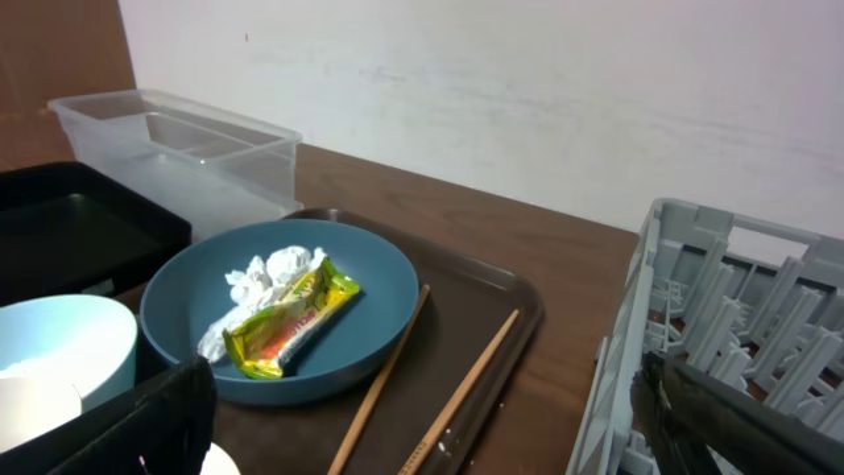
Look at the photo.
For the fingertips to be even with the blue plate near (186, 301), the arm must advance 21.2 centimetres.
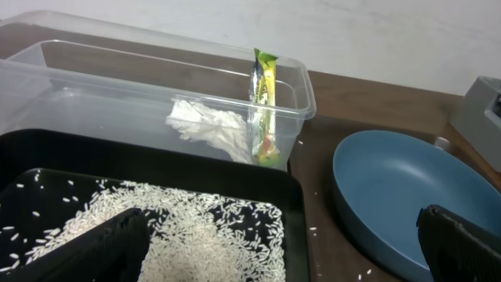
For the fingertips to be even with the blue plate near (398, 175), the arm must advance 24.0 centimetres.
